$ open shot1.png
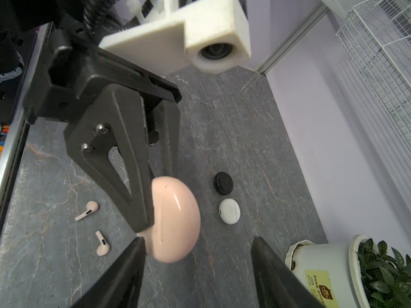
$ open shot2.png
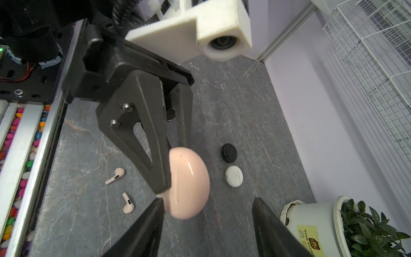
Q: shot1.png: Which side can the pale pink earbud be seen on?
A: Left
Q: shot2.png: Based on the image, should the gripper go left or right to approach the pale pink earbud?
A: Left
